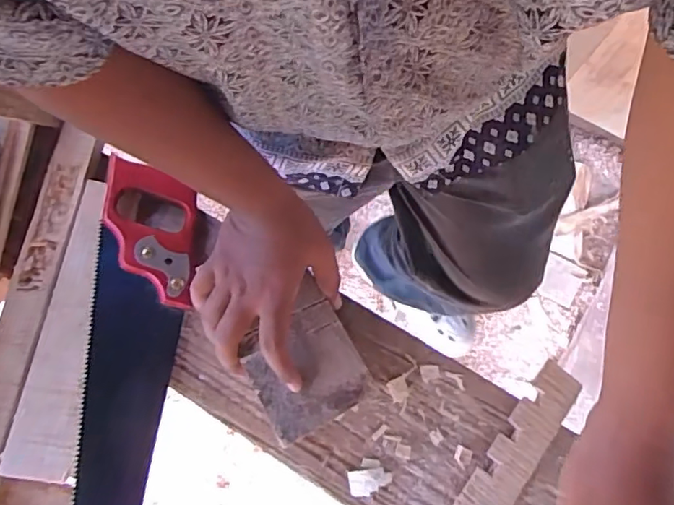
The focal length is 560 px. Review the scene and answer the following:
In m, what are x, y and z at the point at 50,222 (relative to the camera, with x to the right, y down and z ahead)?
(-0.285, -0.033, 0.541)

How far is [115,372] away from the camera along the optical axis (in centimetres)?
51.6

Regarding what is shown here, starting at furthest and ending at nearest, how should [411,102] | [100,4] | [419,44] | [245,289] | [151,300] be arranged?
1. [151,300]
2. [245,289]
3. [411,102]
4. [419,44]
5. [100,4]

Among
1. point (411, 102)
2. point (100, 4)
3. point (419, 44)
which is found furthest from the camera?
point (411, 102)

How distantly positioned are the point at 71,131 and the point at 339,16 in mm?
422

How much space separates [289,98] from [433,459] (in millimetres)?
357

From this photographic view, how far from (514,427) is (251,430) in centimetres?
23.7

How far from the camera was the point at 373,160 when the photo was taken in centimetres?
51.2

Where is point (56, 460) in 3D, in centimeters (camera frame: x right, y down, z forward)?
(-23.9, 17.1, 49.9)

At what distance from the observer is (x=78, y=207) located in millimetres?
541

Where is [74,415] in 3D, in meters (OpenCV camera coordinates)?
(-0.231, 0.136, 0.507)

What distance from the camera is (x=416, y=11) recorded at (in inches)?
11.00

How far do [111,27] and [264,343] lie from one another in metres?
0.28

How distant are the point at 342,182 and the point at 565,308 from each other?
882mm

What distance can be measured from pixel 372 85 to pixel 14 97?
1.236 ft

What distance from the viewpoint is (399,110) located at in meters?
0.35

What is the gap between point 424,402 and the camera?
548 millimetres

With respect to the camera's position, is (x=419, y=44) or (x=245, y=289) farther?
(x=245, y=289)

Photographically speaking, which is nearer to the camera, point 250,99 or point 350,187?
point 250,99

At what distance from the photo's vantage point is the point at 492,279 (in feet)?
2.12

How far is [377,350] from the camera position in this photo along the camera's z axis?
55.5 centimetres

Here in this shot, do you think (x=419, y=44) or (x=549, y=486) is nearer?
(x=419, y=44)

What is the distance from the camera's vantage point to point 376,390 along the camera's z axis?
54.6 centimetres
